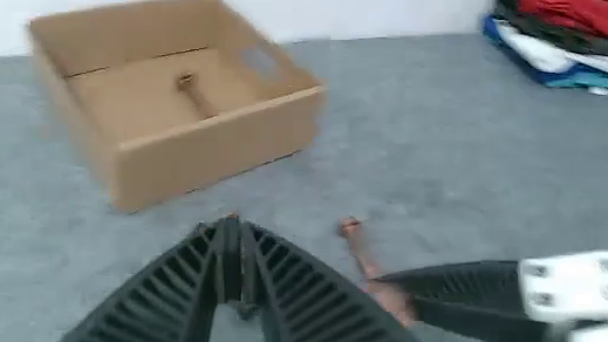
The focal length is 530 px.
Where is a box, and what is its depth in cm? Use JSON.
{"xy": [217, 149], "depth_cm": 40.0}
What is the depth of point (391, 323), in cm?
8.3
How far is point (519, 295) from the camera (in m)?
0.174
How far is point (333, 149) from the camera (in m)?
0.492
